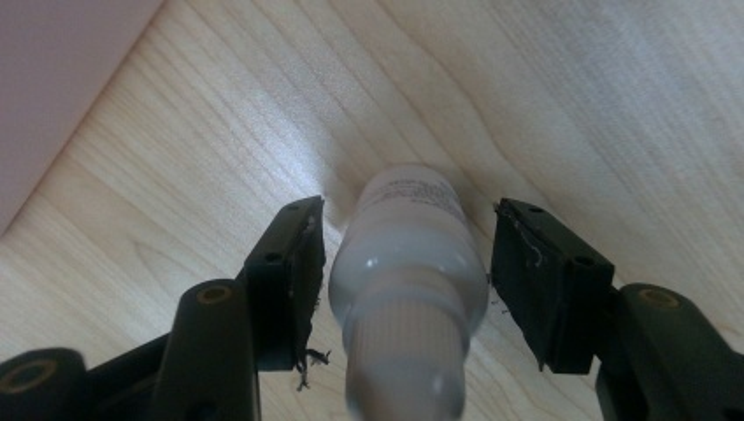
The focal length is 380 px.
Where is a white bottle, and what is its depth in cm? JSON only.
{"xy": [409, 283], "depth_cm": 6.4}
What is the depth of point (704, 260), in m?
0.12
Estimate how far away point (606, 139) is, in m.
0.11
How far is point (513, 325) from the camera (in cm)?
13.0
